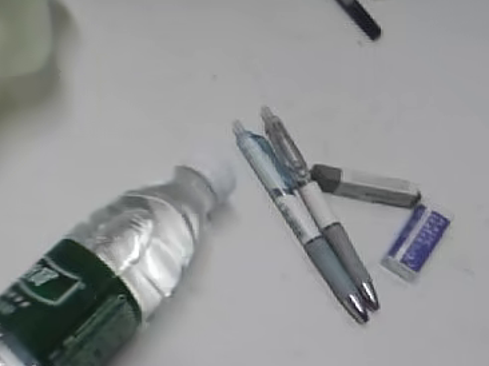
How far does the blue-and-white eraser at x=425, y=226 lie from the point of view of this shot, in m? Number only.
0.390
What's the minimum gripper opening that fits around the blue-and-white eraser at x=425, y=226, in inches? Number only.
0.8
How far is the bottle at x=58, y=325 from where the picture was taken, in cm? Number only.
28.5
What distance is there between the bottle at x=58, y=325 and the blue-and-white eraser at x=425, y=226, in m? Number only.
0.232
